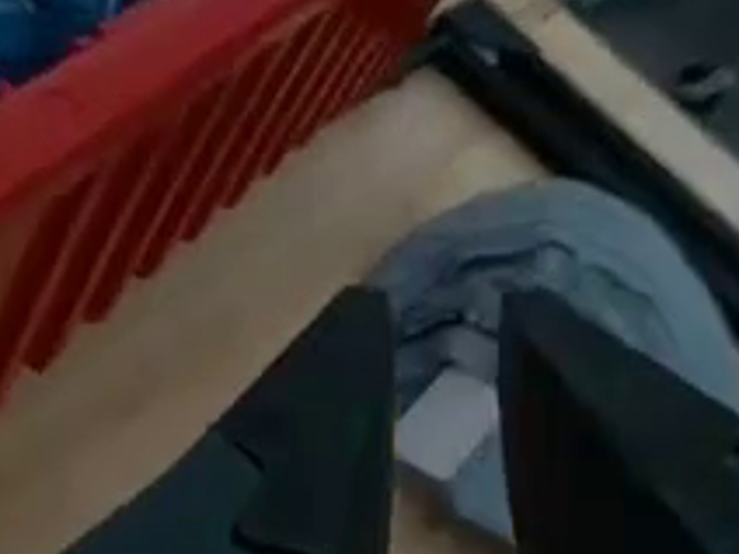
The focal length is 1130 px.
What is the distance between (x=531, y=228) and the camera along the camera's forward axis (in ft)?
1.579

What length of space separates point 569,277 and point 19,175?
1.000 feet

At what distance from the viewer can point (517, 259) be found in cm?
47.5

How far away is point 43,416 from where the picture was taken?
1.455ft

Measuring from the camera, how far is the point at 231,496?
0.067 m

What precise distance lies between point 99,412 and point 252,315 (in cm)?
9.6

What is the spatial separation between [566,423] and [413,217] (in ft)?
1.781

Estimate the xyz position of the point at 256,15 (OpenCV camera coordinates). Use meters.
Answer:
(-0.026, -0.060, 0.254)

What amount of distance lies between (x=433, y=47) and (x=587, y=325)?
645 millimetres

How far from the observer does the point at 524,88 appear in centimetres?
74.3

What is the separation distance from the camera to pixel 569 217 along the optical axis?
1.593ft

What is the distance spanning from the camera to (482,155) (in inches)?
27.35

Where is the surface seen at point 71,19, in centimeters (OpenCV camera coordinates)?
(-9.7, -8.4, 36.1)

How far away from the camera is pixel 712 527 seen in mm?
65

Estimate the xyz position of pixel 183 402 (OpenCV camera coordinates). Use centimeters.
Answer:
(-7.8, 5.1, 47.8)

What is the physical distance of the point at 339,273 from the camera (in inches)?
22.44

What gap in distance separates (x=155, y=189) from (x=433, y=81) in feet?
1.299
